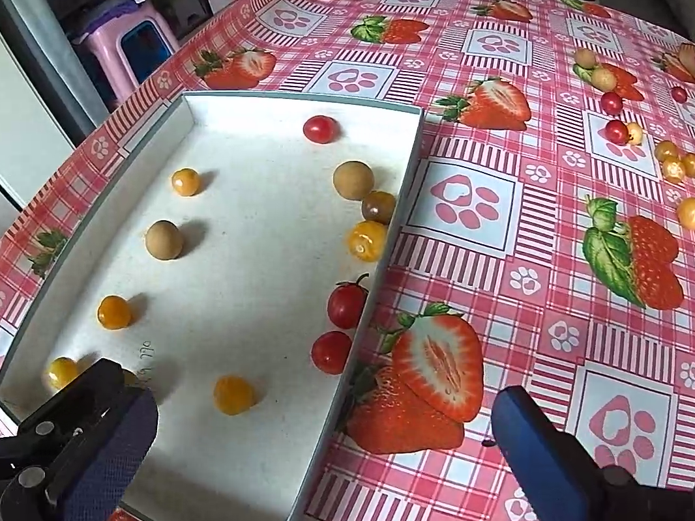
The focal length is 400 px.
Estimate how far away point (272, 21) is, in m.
0.419
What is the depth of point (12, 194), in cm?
101.0
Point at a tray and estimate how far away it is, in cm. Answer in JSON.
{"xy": [240, 303], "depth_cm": 23.1}
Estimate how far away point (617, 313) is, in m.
0.191
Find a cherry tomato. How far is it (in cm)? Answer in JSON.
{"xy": [331, 348], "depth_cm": 19.3}
